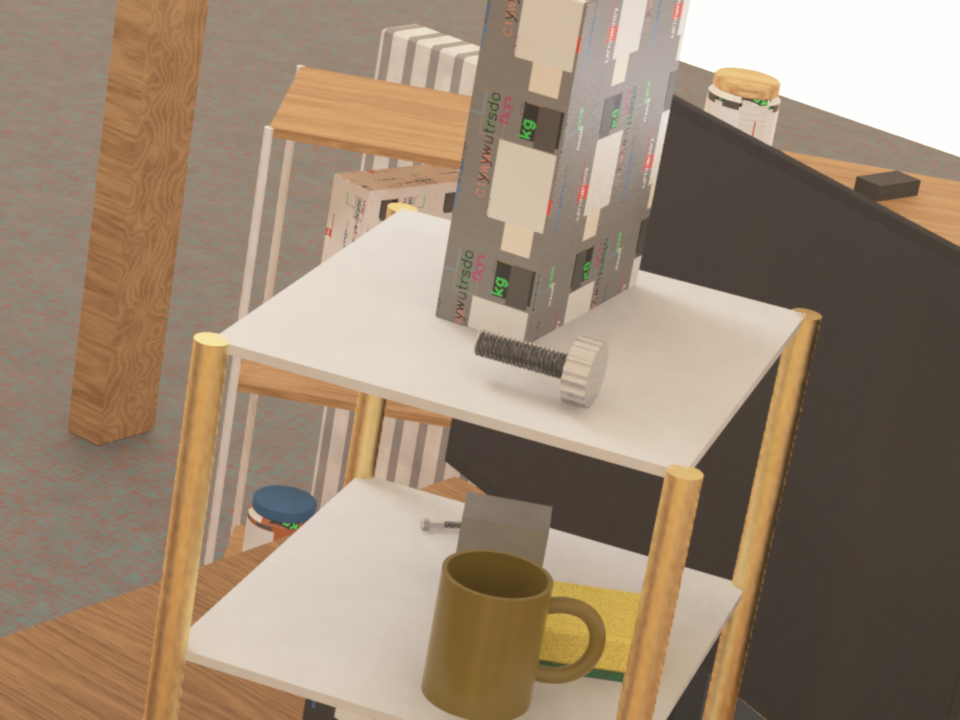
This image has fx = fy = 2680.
I need to know: is the bolt at (438, 524) nearer the camera than the surface at (645, 705) is? Answer in JSON.

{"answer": false}

Is it more than 100 cm from the camera to the surface at (882, 532)? Answer in JSON.

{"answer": true}

i need the depth for the surface at (117, 396)
[centimeters] Answer in JSON.

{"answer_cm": 410}

i need the depth for the surface at (567, 452)
[centimeters] Answer in JSON.

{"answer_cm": 206}

What depth does the camera see the mug at (497, 635) at? [centimeters] Answer in JSON.

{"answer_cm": 152}

I need to know: is the surface at (63, 409) over 700 cm from the camera? Answer in JSON.

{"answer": false}

